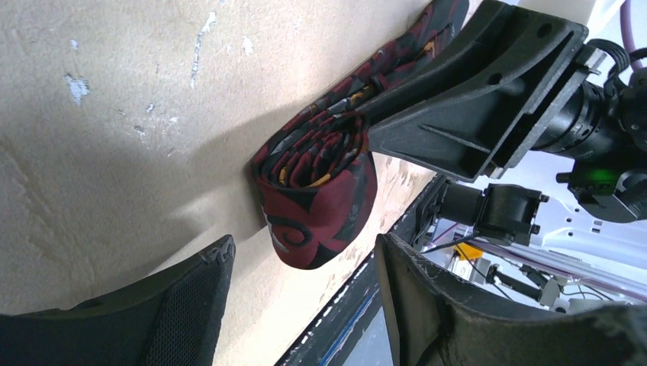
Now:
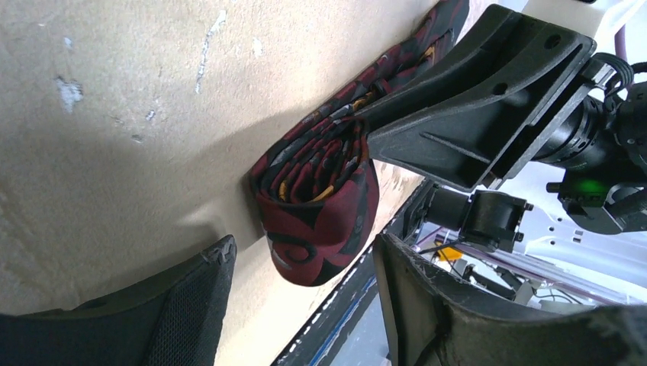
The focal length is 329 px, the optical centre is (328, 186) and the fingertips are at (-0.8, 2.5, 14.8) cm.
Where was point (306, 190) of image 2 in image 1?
[305, 177]
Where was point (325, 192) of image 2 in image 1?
[322, 179]
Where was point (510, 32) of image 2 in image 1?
[504, 24]
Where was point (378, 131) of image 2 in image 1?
[378, 125]
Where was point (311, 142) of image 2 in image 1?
[310, 133]
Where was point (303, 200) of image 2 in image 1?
[301, 185]
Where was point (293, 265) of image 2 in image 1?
[290, 248]
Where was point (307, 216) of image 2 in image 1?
[302, 200]
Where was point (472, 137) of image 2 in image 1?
[471, 128]
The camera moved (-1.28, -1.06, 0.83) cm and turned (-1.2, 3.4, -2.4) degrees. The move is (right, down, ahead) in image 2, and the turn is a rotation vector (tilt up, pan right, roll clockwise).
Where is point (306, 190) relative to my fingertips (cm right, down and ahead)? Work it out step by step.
Match in image 1: (305, 177)
Lens distortion: small
With the camera's turn undone = (305, 177) rotated by (1.2, -3.4, 2.4) degrees = (286, 169)
Disparity in y = 169 - 190 = -21 px
Pixels from centre = 169 - 186 = -17 px
Depth = (focal length · move down - pixels from centre · move ahead) / disparity = (329 · (-1.06) - (-17) · 0.83) / (-21) = (-348.74 - (-14.11)) / (-21) = -334.63 / (-21) = 15.9 cm
Right of the camera = (x - centre x) · depth / focal length = (306 - 328) · 15.9 / 329 = -1.1 cm
Down from the camera = (y - centre y) · depth / focal length = (190 - 186) · 15.9 / 329 = 0.2 cm
Offset = (right, down, depth) - fingertips = (-1.1, 0.2, 15.9) - (-0.8, 2.5, 14.8) = (-0.3, -2.3, 1.1) cm
Between the fingers? no
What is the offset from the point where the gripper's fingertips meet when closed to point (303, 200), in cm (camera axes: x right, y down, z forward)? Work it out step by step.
Match in image 1: (301, 185)
Lens distortion: small
With the camera's turn undone = (301, 185) rotated by (1.2, -3.4, 2.4) degrees = (281, 177)
Disparity in y = 177 - 200 = -23 px
Pixels from centre = 177 - 186 = -9 px
Depth = (focal length · move down - pixels from centre · move ahead) / disparity = (329 · (-1.06) - (-9) · 0.83) / (-23) = (-348.74 - (-7.47)) / (-23) = -341.27 / (-23) = 14.8 cm
Right of the camera = (x - centre x) · depth / focal length = (303 - 328) · 14.8 / 329 = -1.1 cm
Down from the camera = (y - centre y) · depth / focal length = (200 - 186) · 14.8 / 329 = 0.6 cm
Offset = (right, down, depth) - fingertips = (-1.1, 0.6, 14.8) - (-0.8, 2.5, 14.8) = (-0.3, -1.9, 0.0) cm
Between the fingers? maybe
